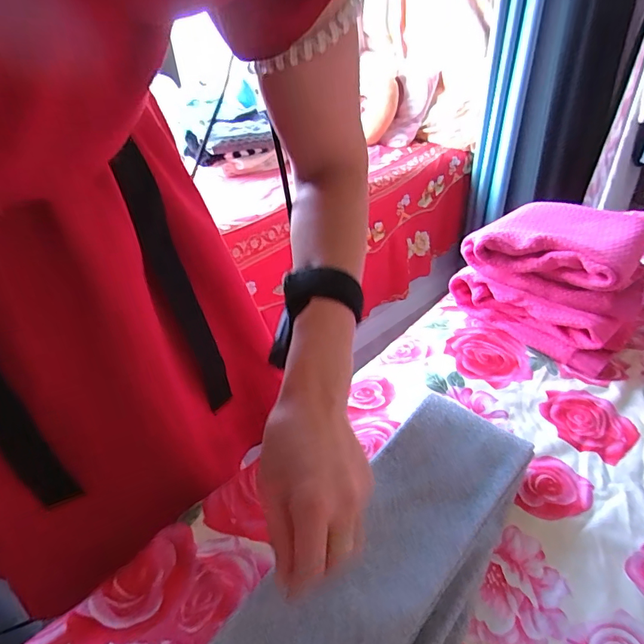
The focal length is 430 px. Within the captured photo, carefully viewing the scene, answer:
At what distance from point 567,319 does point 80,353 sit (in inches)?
22.13

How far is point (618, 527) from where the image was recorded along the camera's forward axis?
37.3 centimetres

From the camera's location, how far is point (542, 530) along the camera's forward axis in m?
0.38

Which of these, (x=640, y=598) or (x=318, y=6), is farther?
(x=640, y=598)

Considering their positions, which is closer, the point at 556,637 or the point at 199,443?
the point at 556,637

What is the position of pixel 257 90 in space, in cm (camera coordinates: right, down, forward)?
(-19.5, -74.6, 150.8)

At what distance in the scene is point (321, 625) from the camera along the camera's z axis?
0.29 m

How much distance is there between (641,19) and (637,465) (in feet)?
4.18

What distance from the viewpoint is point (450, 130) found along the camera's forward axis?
142.4 cm

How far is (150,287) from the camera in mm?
443

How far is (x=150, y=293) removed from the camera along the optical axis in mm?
439

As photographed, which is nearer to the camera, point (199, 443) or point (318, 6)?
point (318, 6)

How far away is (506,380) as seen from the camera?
0.55m

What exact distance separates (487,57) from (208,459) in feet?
4.36

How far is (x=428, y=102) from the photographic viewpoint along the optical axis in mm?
1464

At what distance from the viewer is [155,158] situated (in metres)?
0.42

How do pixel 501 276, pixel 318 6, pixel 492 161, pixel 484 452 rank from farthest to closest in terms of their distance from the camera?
pixel 492 161 > pixel 501 276 > pixel 484 452 > pixel 318 6

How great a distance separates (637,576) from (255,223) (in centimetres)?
87.8

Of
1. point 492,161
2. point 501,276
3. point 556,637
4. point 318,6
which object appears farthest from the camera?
point 492,161

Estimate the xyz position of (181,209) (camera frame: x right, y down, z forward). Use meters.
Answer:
(-0.130, -0.105, 0.445)

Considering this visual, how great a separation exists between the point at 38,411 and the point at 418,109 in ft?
4.86

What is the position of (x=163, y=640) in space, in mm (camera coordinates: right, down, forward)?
(-121, 250, 337)

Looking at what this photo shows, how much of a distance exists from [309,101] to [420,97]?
4.448 feet
